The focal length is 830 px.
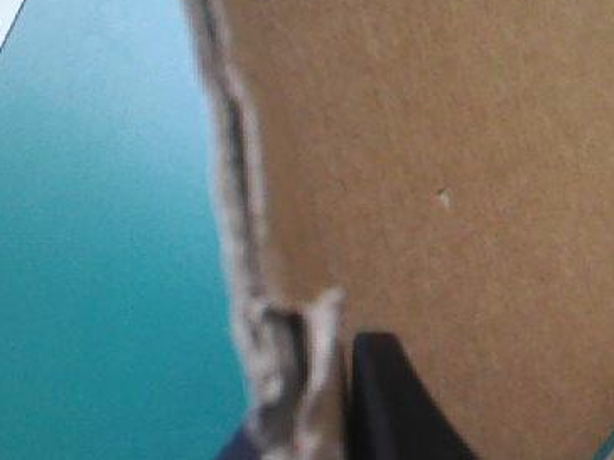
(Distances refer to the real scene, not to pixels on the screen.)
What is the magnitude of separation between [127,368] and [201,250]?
2.82 inches

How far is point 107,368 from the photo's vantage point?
1.447ft

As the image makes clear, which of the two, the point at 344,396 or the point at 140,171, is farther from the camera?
the point at 140,171

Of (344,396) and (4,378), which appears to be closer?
(344,396)

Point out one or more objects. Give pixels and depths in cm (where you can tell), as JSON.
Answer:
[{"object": "box", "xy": [484, 66]}, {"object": "teal-green table", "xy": [64, 320], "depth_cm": 45.5}]

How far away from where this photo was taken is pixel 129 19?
0.458m

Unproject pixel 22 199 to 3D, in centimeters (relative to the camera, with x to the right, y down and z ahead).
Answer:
(-15.8, -1.7, 47.5)

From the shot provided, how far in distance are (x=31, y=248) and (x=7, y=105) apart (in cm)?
8.8

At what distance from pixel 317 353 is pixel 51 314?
37.6cm

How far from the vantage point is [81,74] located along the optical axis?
1.533 ft

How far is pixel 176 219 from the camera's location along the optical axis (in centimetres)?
43.4

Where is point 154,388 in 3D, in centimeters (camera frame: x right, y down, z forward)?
(-7.6, 7.9, 42.9)

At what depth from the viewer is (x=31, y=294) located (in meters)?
0.465

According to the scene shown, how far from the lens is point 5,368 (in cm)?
46.7

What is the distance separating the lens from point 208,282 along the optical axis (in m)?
0.425

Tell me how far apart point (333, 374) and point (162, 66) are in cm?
36.6

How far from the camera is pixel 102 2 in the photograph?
467mm
